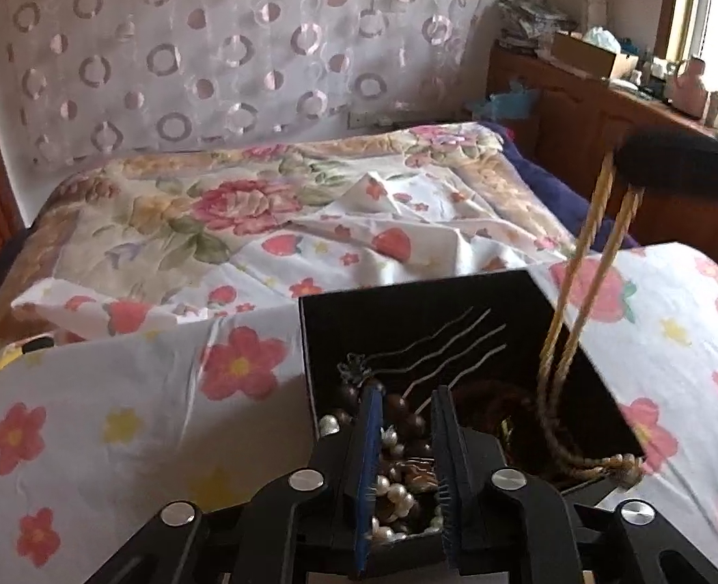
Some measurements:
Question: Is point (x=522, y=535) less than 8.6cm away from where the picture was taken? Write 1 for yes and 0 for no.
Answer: 1

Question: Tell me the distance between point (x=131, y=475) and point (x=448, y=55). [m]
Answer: Estimated: 2.10m.

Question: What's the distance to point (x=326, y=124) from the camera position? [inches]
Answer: About 75in from the camera.

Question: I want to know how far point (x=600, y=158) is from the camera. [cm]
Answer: Around 140cm.

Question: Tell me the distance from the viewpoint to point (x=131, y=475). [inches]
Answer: It's about 7in away.

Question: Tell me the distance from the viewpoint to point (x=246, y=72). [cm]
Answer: Estimated at 163cm.

